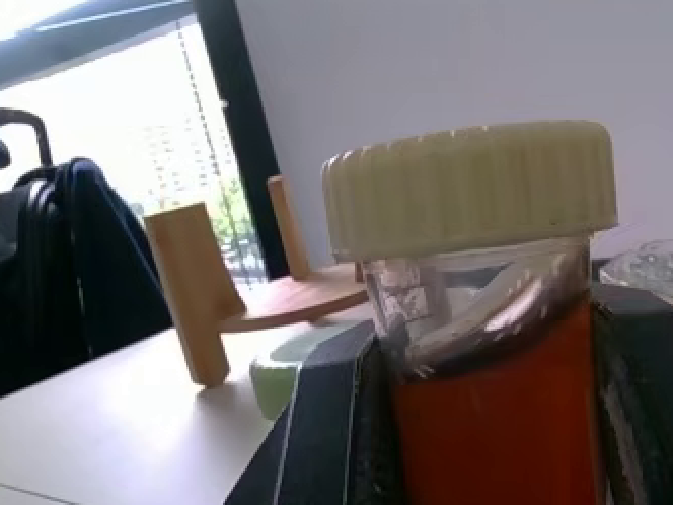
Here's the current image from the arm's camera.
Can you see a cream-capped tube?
Yep.
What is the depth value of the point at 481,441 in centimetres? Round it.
The depth is 8cm.
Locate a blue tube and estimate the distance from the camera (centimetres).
I don't see a blue tube.
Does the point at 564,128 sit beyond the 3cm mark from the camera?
Yep.
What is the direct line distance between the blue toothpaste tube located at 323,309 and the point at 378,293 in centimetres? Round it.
I'd need a view that shows the blue toothpaste tube, and this one doesn't.
